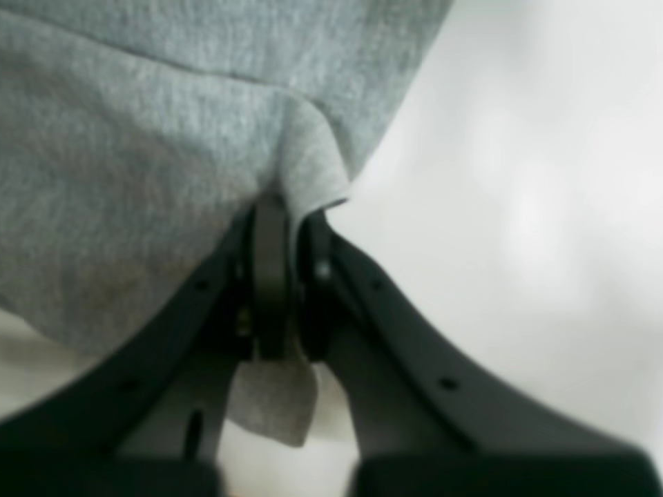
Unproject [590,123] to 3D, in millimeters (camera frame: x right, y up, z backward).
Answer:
(72, 35, -115)

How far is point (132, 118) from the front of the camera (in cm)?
11.3

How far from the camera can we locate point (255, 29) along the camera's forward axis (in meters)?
0.117

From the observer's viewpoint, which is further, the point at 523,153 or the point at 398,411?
the point at 523,153

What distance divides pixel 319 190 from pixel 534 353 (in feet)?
0.276

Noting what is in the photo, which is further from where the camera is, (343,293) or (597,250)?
(597,250)

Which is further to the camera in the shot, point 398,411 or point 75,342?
point 75,342

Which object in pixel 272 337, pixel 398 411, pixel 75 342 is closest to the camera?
pixel 398 411

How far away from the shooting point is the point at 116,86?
111mm

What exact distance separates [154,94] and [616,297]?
0.496ft

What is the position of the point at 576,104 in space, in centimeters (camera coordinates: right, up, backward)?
(6.9, 4.1, -11.5)

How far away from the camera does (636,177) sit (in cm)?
11.5

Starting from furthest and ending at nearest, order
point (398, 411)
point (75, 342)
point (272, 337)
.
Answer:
point (75, 342)
point (272, 337)
point (398, 411)

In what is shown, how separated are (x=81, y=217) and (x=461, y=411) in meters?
0.132

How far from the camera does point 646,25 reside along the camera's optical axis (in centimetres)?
10.9

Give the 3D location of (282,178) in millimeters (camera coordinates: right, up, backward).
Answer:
(-15, 21, -113)

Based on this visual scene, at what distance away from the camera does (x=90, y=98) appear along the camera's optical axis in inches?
4.48

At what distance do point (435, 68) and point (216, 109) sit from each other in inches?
2.64

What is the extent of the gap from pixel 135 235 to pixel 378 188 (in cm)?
8.4

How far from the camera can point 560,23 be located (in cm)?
11.2

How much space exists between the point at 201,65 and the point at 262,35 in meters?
0.021

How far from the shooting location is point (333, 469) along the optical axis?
140 millimetres

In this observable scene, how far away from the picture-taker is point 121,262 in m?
0.127
